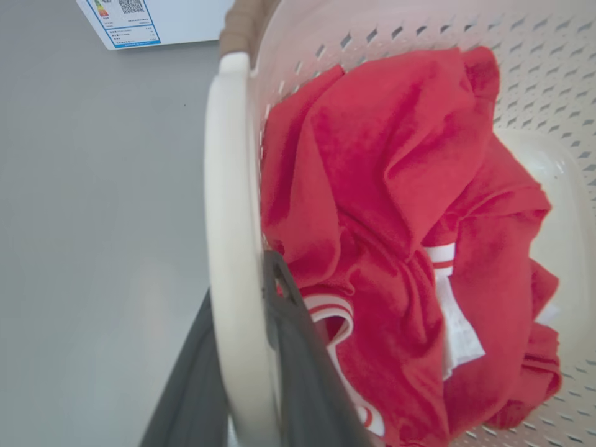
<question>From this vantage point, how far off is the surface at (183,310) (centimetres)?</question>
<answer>About 21.0 centimetres.</answer>
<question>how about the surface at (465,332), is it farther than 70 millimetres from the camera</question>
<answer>Yes.</answer>
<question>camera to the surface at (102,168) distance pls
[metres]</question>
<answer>About 0.213 metres.</answer>
